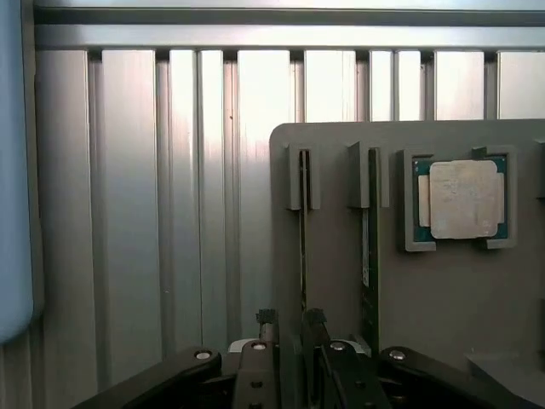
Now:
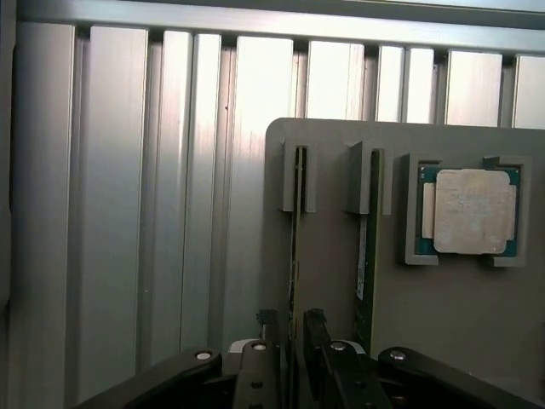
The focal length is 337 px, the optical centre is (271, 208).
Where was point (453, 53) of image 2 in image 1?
[438, 53]
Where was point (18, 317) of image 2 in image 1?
[51, 323]
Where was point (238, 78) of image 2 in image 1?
[241, 90]
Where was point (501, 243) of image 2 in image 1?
[492, 226]
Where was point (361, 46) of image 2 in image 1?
[353, 52]
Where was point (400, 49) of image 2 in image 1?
[389, 53]
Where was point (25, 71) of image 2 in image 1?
[43, 95]
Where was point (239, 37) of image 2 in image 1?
[239, 52]
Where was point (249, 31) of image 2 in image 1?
[248, 45]
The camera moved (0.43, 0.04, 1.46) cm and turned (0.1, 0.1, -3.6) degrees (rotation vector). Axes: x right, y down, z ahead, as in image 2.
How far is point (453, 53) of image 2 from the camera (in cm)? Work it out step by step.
Match in image 1: (438, 53)
Lens distortion: small
With the camera's turn undone = (438, 53) rotated by (-0.1, -0.1, 3.6) degrees = (447, 65)
Parallax in y = 65 - 53 = 12 px
Pixels from centre = 65 - 208 = -143 px
Depth = (focal length * move down - pixels from centre * move ahead) / parallax = (337 * 0.04 - (-143) * 1.46) / 12 = (13.48 - (-208.78)) / 12 = 222.26 / 12 = 18.5 cm
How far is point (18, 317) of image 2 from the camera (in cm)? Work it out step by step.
Match in image 1: (51, 323)
Lens distortion: small
With the camera's turn undone = (51, 323) rotated by (-0.1, -0.1, 3.6) degrees = (43, 310)
Parallax in x = 43 - 18 = 25 px
Pixels from centre = 43 - 271 = -228 px
Depth = (focal length * move right - pixels from centre * move ahead) / parallax = (337 * 0.43 - (-228) * 1.46) / 25 = (144.91 - (-332.88)) / 25 = 477.79 / 25 = 19.1 cm
